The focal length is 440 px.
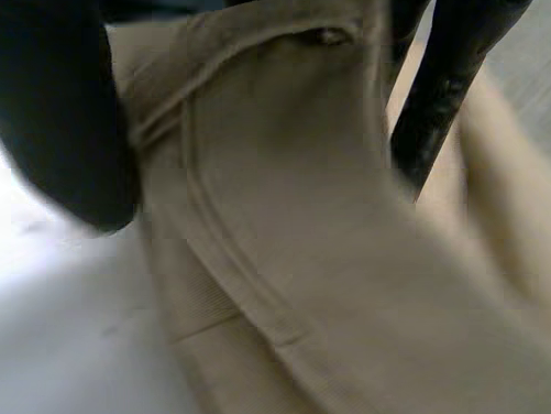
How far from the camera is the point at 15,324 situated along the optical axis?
0.204 m

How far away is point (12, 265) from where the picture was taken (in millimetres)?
220

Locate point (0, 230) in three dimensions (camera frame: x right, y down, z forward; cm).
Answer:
(-15.0, 1.3, 22.8)

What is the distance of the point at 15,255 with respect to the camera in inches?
8.79

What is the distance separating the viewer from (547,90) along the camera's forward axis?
2.078 feet

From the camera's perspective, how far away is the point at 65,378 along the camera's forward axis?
198 millimetres

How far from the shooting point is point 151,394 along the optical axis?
205mm

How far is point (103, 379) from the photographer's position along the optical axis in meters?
0.202

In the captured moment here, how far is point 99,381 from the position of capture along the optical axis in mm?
201

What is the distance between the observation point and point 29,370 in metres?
0.194
